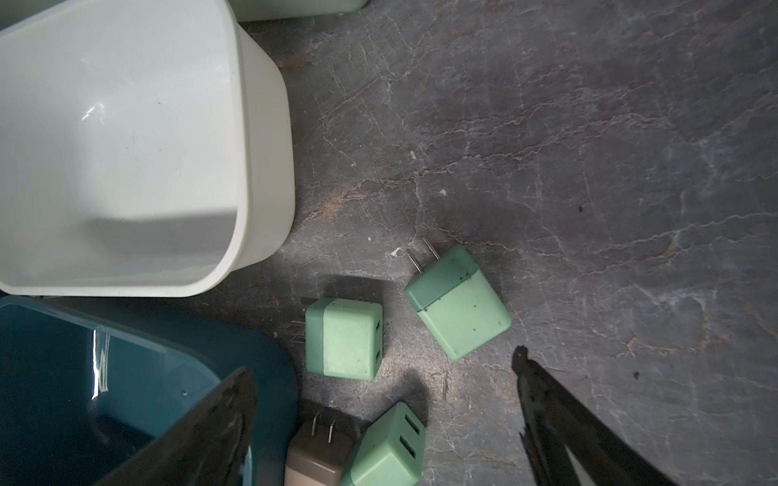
If this photo were placed immediately to the left of another photo, would the white tub located at <147, 174> be closer to the join than to this photo's outer edge?
Answer: No.
To centre the dark teal storage box located at <109, 365> in view, should the wrist camera pan right or left?
Answer: Left.
Would it be wrong to say the part of the dark teal storage box located at <109, 365> is in the right half of the picture?
Answer: Yes.
